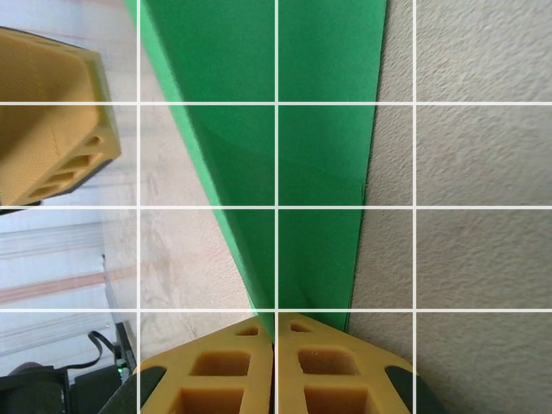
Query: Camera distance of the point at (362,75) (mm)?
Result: 68 millimeters.
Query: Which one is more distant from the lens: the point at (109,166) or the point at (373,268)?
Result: The point at (109,166).
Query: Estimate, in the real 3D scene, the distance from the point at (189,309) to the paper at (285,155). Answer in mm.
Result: 147 millimeters.
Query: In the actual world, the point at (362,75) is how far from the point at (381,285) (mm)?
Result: 44 millimeters.
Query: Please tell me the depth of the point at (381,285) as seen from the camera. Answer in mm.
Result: 73 millimeters.
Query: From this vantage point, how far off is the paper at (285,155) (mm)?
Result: 80 millimeters.
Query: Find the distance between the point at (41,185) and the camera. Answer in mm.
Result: 103 millimeters.
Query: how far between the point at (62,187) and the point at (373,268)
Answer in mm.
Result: 106 millimeters.
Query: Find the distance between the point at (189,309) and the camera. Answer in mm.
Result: 197 millimeters.
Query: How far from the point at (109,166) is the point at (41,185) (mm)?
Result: 360 millimeters.
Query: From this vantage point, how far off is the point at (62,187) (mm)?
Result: 116 millimeters.
